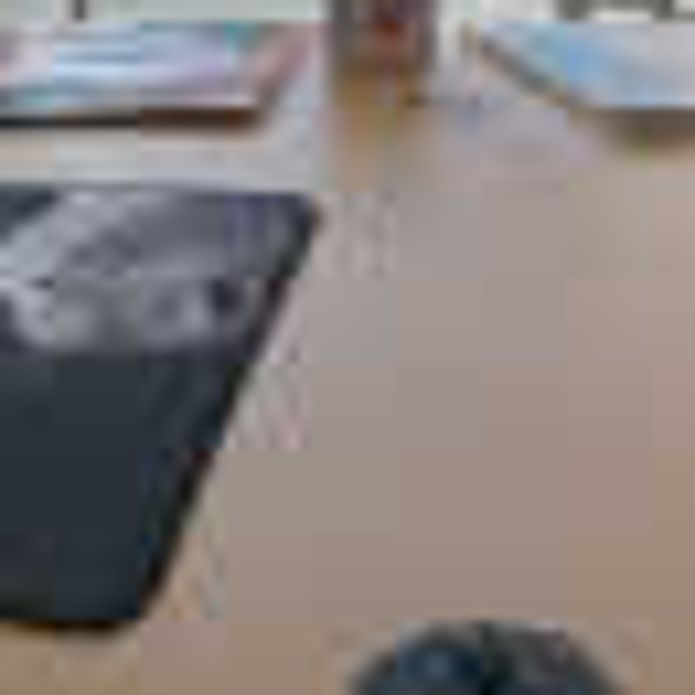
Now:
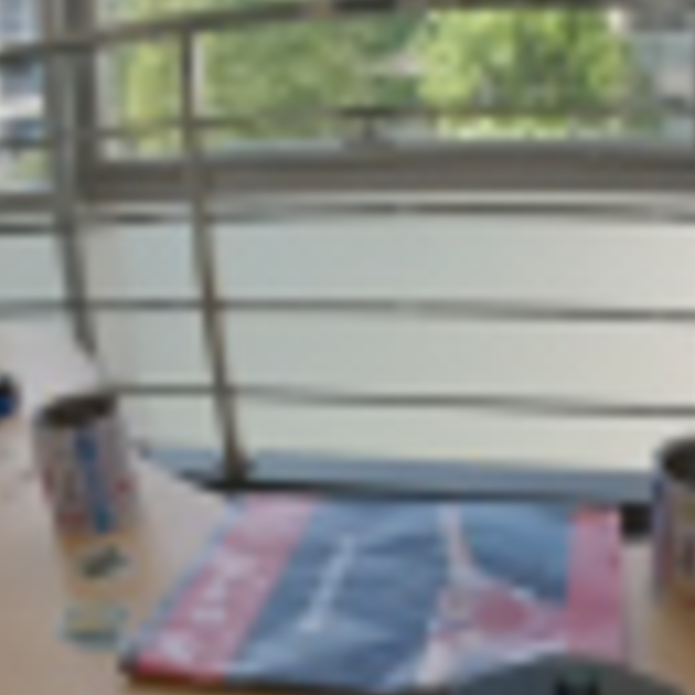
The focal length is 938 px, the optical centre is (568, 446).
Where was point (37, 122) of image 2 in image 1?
out of view
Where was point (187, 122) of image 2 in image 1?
out of view
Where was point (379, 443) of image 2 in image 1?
hidden
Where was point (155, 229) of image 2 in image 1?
out of view
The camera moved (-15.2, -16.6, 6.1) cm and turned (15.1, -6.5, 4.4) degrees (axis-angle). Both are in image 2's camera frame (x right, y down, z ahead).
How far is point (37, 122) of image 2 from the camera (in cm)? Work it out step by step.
In image 1: out of view, so can't triangulate
Estimated depth ~ 192.0 cm
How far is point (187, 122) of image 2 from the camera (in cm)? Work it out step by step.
In image 1: out of view, so can't triangulate
Estimated depth ~ 181.7 cm
